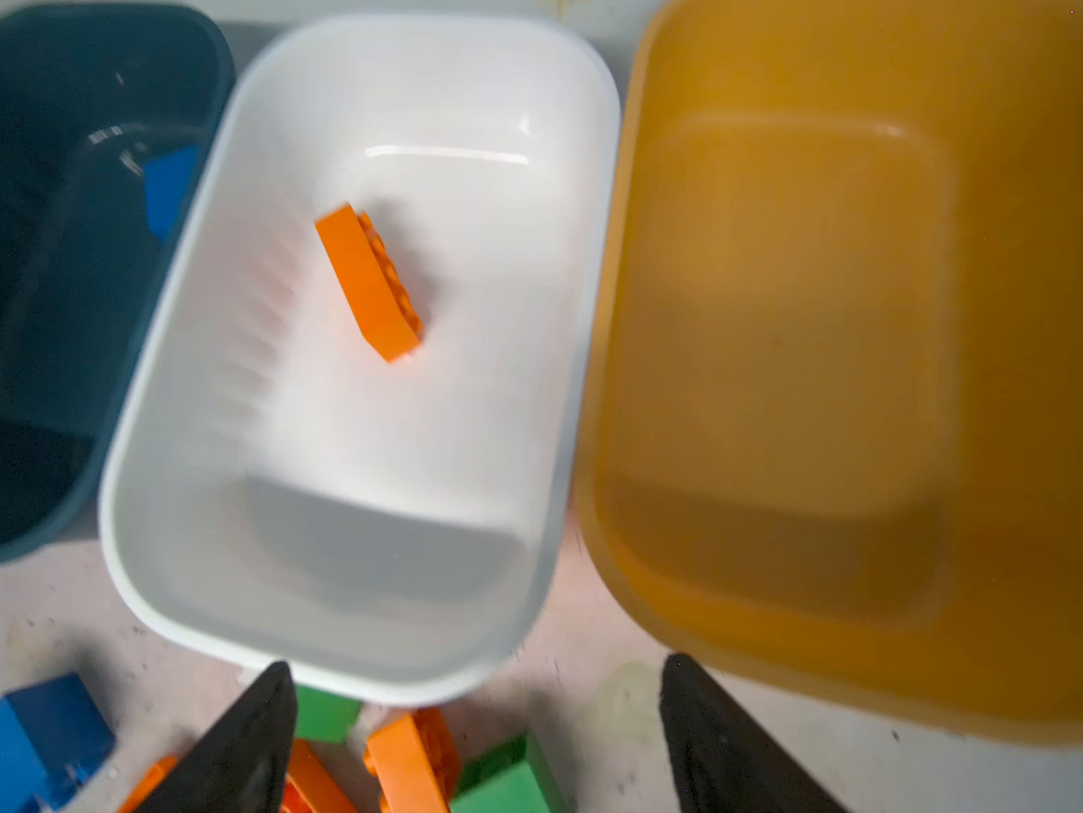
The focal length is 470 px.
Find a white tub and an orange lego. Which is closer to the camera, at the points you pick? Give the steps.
White tub: at (333, 507), depth ≈ 22.2 cm
Orange lego: at (413, 758), depth ≈ 17.0 cm
Compare the depths: 17.0 < 22.2
Closer: orange lego
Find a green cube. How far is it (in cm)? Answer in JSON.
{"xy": [506, 782], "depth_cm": 16.4}
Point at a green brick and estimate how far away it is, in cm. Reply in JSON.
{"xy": [329, 715], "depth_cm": 18.7}
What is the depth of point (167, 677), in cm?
22.0
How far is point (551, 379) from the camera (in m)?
0.221
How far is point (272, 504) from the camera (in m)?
0.226
